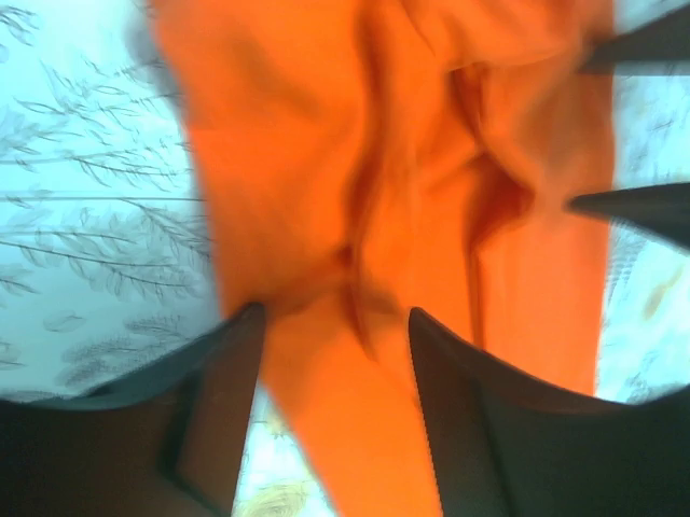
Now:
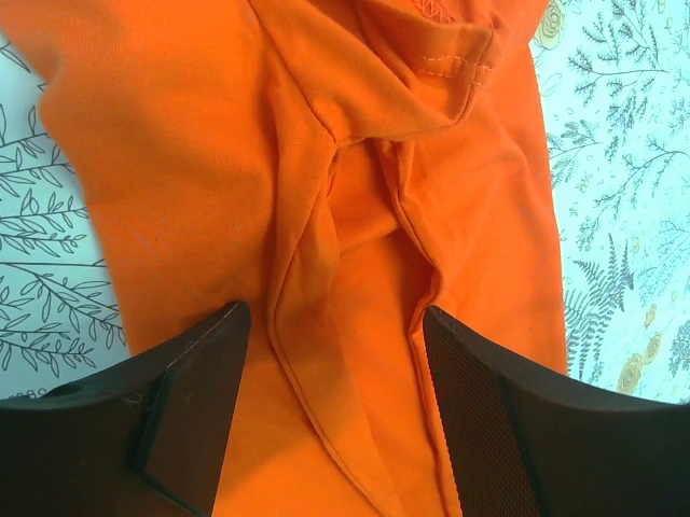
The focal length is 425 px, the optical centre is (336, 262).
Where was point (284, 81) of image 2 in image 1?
[390, 0]
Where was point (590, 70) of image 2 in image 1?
out of view
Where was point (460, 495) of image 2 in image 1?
on the gripper
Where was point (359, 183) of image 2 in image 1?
[439, 111]
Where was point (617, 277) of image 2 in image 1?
hidden
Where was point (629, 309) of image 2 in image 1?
hidden
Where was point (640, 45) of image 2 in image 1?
out of view
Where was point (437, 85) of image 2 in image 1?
[538, 3]
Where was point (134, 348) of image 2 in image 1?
[235, 280]
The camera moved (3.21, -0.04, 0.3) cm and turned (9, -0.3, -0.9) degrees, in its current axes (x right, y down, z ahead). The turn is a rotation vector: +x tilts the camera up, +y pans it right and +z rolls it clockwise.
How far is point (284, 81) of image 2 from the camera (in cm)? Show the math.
Match in image 1: (390, 0)
Lens distortion: small
Corrected for the turn = (390, 0) rotated by (-9, 0.3, 0.9) degrees = (391, 85)
Parallax in x = 391 - 284 = 107 px
Pixels from centre = 391 - 336 = 55 px
Depth = (focal length * move right - pixels from centre * move ahead) / parallax = (425 * 3.21 - 55 * 0.3) / 107 = (1364.25 - 16.5) / 107 = 1347.75 / 107 = 12.6 cm
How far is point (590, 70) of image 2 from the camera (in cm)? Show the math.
Match in image 1: out of view, so can't triangulate
Depth by eye ~ 24.0 cm
